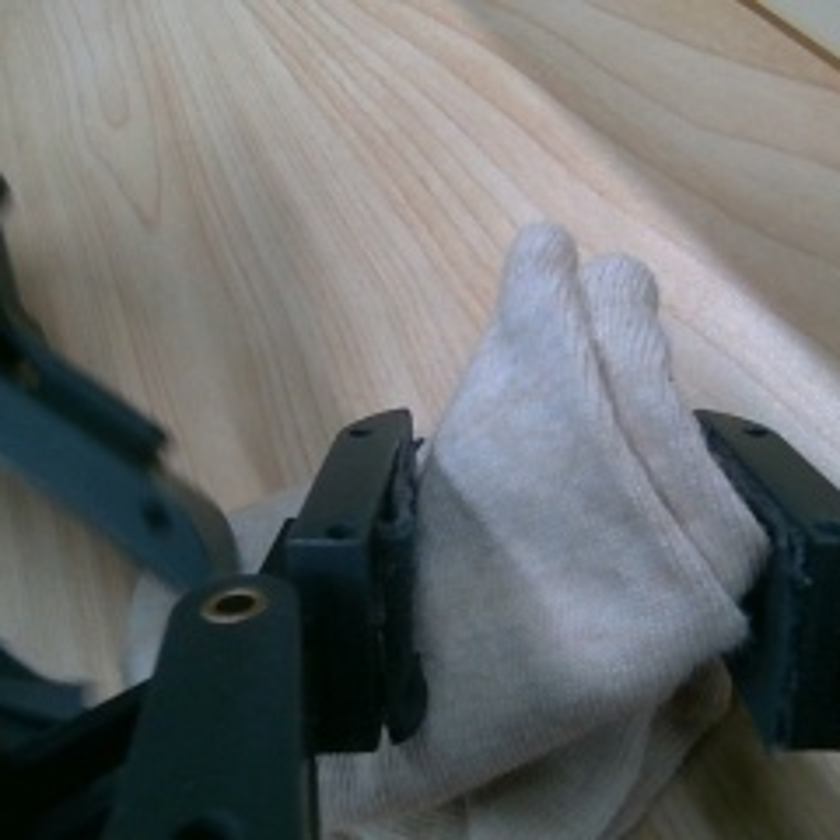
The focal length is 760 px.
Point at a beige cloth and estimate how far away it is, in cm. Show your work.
Location: (593, 537)
Opposite edges: (422, 522), (743, 633)
Span in pixels = sqrt((743 - 422)^2 + (633 - 522)^2) = 340 px
Real span: about 3.4 cm
Depth = focal length * real span / span in pixels = 760 * 3.4 / 340 = 7.6 cm
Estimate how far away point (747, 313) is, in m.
0.124
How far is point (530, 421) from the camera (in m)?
0.079
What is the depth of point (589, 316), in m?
0.081
